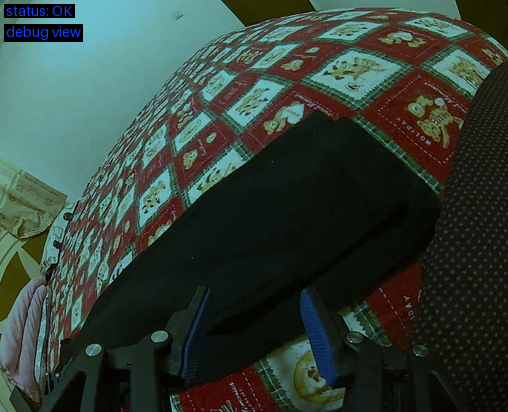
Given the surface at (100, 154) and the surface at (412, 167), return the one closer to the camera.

Should be the surface at (412, 167).

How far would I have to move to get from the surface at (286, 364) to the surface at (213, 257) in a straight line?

Approximately 3.9 in.

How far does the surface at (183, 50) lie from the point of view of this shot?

It's roughly 72.2 in from the lens.

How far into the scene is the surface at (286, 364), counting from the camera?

Depth: 5.2 in.

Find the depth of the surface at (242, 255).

Its depth is about 6.5 in.

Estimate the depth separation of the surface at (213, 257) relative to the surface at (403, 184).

The surface at (213, 257) sits 2.2 in further back.

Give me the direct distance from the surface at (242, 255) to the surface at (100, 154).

About 98.0 in, straight-line.

